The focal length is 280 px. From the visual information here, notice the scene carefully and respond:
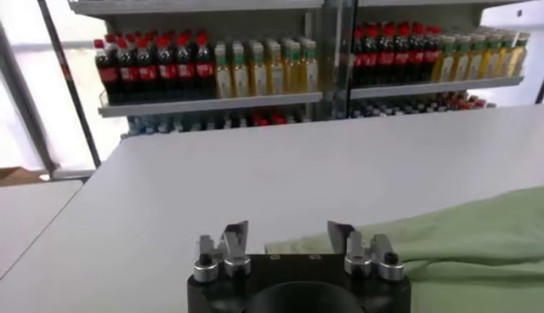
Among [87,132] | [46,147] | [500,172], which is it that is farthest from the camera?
[46,147]

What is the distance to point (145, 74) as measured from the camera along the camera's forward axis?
105.8 cm

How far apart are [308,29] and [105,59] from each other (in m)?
0.902

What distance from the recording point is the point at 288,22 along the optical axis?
4.485 ft

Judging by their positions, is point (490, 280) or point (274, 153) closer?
point (490, 280)

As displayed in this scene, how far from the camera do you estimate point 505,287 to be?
265 mm

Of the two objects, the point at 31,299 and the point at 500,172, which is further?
the point at 500,172

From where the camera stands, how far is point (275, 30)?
136.4 cm

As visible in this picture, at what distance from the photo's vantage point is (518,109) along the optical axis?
0.727m

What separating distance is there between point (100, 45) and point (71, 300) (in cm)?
102.9

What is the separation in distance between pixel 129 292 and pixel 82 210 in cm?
18.6

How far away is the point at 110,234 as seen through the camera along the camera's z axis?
1.175ft

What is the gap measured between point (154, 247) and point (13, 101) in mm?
1862

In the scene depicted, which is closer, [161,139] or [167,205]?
[167,205]

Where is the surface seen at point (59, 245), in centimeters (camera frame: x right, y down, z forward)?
(-26.4, 10.4, 34.4)

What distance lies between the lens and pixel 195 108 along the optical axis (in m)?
1.125

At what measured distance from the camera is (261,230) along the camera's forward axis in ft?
1.176

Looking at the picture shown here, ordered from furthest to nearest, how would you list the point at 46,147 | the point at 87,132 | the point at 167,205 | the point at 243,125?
the point at 46,147, the point at 243,125, the point at 87,132, the point at 167,205

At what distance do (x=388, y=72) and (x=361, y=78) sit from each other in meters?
0.122

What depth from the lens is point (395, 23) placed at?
4.421 ft

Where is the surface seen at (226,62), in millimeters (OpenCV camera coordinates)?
(-181, -390, 1110)

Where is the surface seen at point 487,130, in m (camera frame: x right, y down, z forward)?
(0.475, -0.067, 0.613)

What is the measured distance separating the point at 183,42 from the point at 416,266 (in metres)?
1.064
